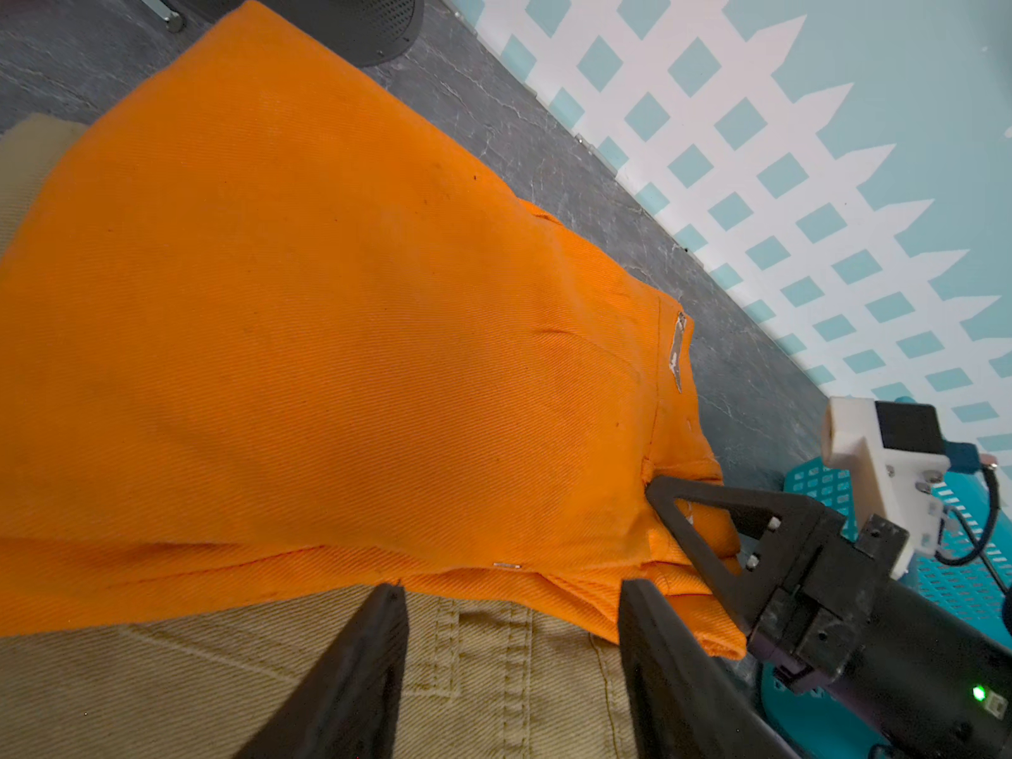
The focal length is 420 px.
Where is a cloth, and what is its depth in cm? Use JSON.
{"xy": [334, 381], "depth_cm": 16.2}
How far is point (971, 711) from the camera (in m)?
0.157
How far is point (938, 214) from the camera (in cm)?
36.3
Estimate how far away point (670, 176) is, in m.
0.422
